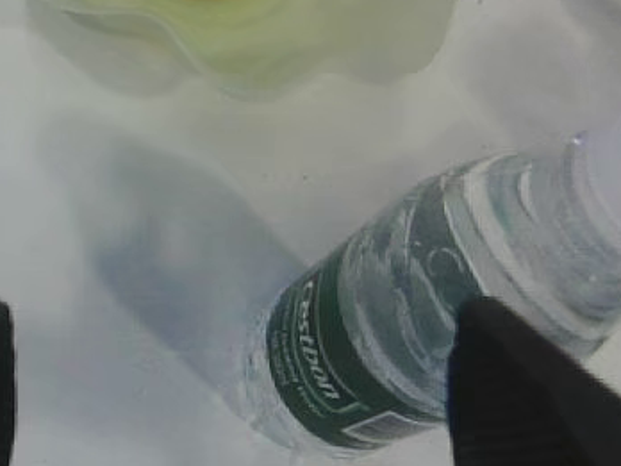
Input: Determine how far the end effector tips are from the bottle at [561, 234].
a: 16 cm b: 9 cm c: 6 cm d: 26 cm
Output: b
